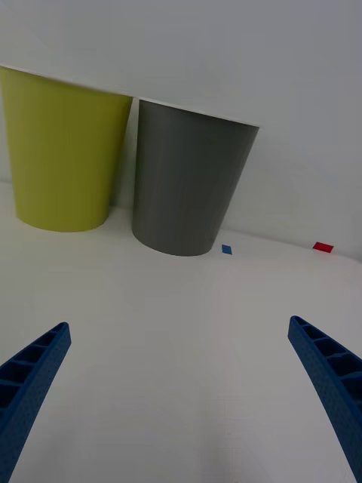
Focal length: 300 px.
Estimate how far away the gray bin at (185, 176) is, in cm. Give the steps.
Actual span: about 22.6 cm
Edges: (167, 253), (199, 114)
Apparent span = sqrt((199 - 167)^2 + (253 - 114)^2) = 143 px
Depth = focal length * actual span / apparent span = 300 * 22.6 / 143 = 47.4 cm
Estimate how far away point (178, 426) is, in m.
0.24
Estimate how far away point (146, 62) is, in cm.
52.1
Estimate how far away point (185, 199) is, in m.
0.46
